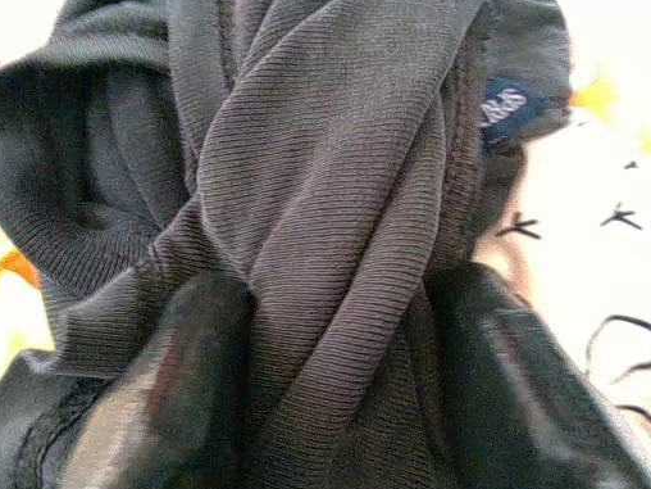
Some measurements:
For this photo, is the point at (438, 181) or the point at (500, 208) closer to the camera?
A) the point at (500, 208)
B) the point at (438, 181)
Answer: B) the point at (438, 181)
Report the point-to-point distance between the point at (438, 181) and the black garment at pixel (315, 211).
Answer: 0.8 inches
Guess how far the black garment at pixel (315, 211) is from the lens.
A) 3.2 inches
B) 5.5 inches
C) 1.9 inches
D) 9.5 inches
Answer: A) 3.2 inches
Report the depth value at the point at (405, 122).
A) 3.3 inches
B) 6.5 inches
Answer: A) 3.3 inches
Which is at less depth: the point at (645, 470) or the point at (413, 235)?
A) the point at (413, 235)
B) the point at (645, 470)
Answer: B) the point at (645, 470)
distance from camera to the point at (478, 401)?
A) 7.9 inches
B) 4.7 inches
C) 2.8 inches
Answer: C) 2.8 inches
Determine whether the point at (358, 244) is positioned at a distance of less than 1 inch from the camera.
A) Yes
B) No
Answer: B) No
